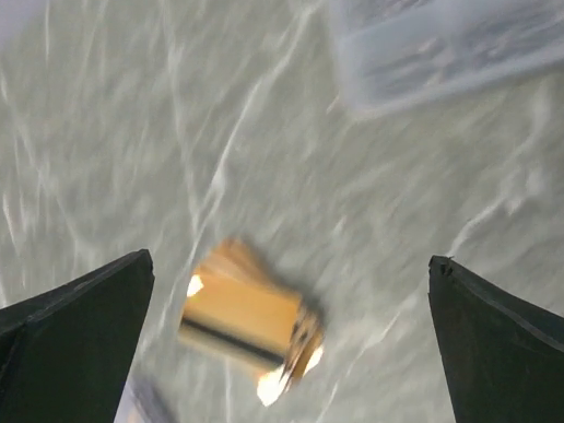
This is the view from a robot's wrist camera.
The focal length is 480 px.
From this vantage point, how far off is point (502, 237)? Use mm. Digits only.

269

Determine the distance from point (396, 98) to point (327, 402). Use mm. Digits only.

196

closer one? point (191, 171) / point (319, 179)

point (319, 179)

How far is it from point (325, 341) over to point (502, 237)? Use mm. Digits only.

129

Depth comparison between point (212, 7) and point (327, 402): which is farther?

point (212, 7)

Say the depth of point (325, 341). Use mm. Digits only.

313

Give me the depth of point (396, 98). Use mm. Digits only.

268

